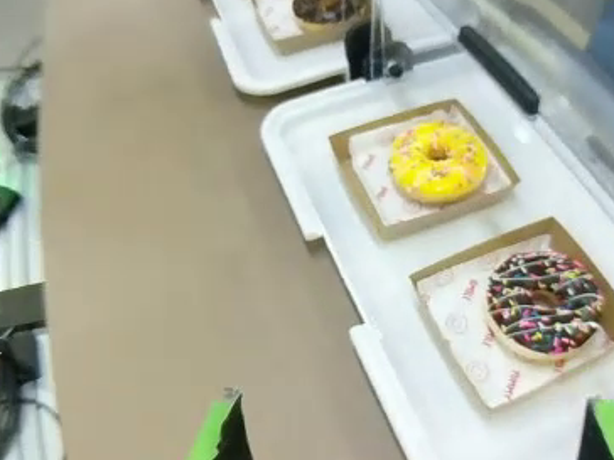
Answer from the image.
[request] If the yellow donut near (437,157) stays put and the sprinkled chocolate donut near (542,300) is nudged sideways toward it, is the sprinkled chocolate donut near (542,300) nudged left or right?
[reply] Left
[request] Splitting the picture with one vertical line so the sprinkled chocolate donut near (542,300) and the yellow donut near (437,157) land on different sides, which side gets the sprinkled chocolate donut near (542,300): right or left?
[reply] Right
